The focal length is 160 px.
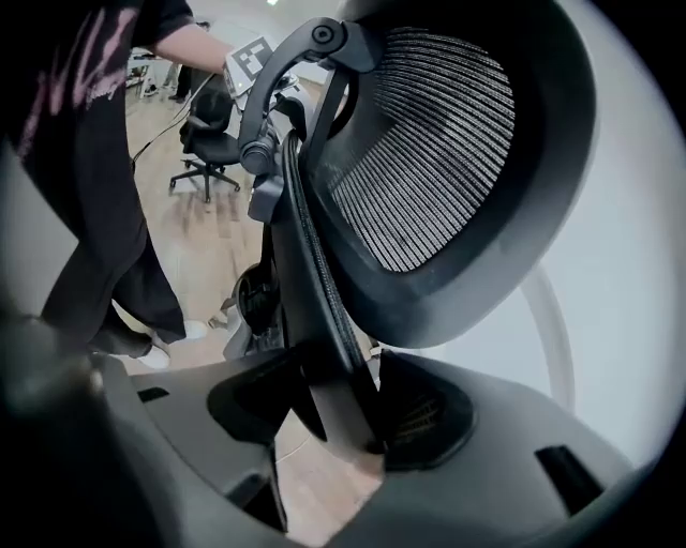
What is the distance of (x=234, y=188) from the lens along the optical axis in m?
1.348

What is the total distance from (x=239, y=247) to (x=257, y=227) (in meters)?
0.305

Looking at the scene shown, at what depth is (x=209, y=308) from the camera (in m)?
0.780

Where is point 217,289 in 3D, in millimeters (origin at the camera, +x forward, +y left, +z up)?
(862, 798, -108)

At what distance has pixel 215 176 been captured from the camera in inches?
47.13

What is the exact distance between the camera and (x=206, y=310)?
761 millimetres

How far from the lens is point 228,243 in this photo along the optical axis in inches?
41.95

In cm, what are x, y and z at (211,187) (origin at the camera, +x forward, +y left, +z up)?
(116.3, 124.1, 79.5)

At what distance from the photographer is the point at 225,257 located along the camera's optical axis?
1002 millimetres

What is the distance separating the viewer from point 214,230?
102.7 centimetres

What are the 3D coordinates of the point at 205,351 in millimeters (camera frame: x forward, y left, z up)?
(655, 741, -424)

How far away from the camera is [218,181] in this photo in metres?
1.246

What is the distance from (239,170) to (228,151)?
0.704 meters

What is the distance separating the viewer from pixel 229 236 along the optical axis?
110.3cm
